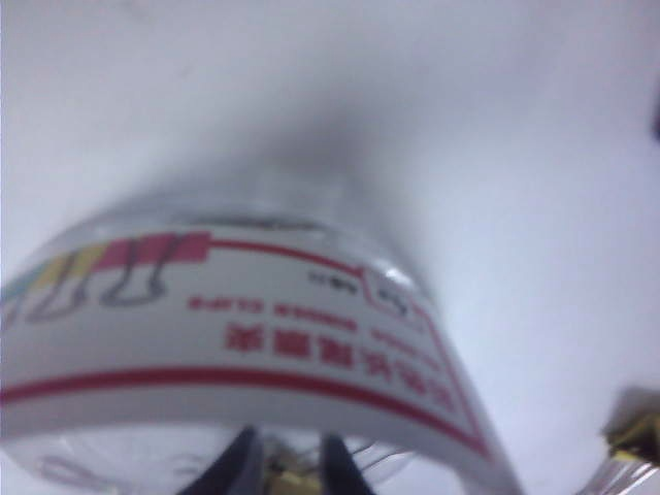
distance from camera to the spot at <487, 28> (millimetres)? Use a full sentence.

The spot at <487, 28> is at a depth of 68 millimetres.

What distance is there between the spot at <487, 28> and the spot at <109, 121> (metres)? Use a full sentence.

Measured point to point, the spot at <487, 28> and the spot at <109, 121> are 0.057 metres apart.

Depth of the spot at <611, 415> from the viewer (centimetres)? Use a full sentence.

The spot at <611, 415> lies at roughly 11.8 centimetres from the camera.

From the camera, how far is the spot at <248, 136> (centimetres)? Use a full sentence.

The estimated depth of the spot at <248, 136> from the camera is 7.2 centimetres.

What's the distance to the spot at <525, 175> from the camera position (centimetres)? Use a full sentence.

The spot at <525, 175> sits 8.1 centimetres from the camera.

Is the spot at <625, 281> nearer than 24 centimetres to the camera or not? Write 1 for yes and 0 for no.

1

